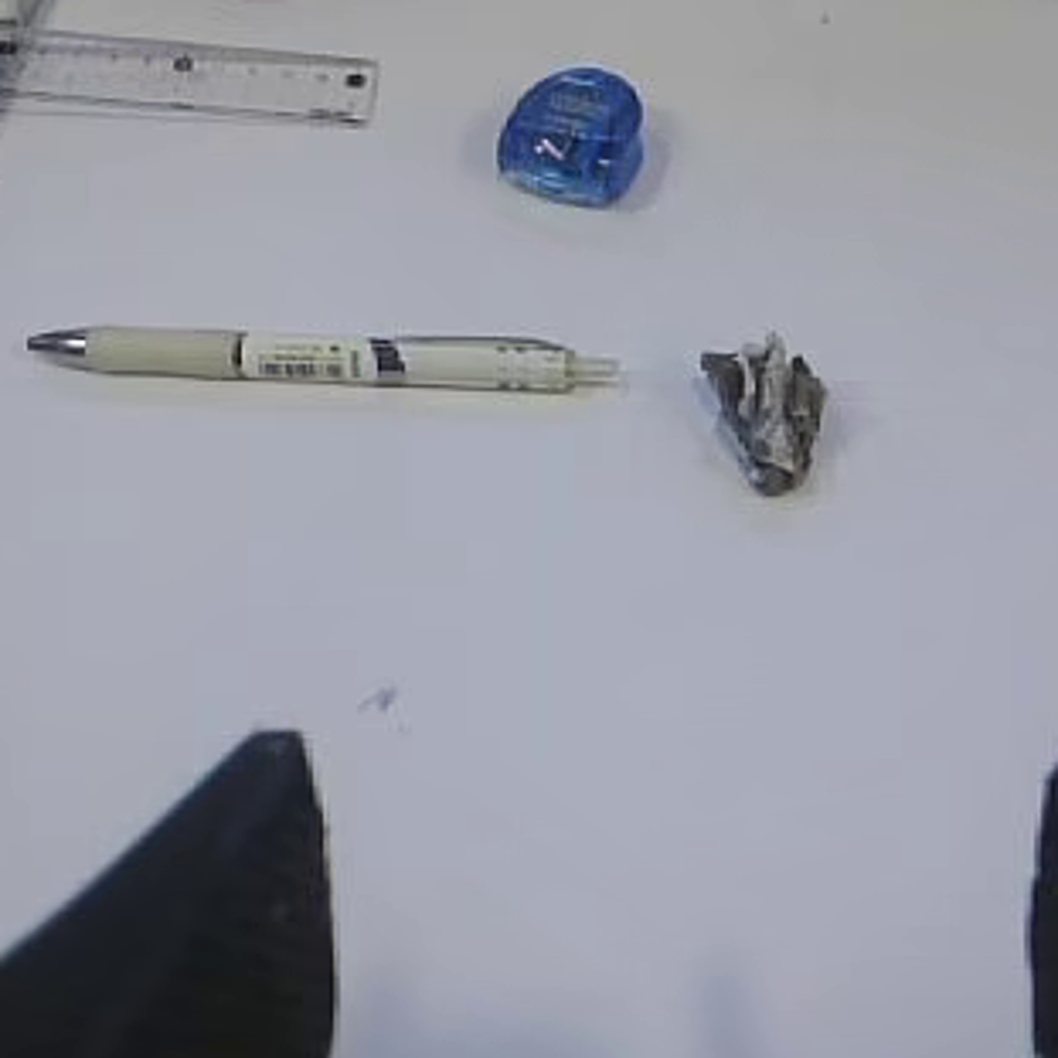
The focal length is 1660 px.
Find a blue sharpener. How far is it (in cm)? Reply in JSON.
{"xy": [573, 147], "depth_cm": 45.6}
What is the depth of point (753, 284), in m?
0.446
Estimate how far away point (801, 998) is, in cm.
32.8
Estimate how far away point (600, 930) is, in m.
0.337
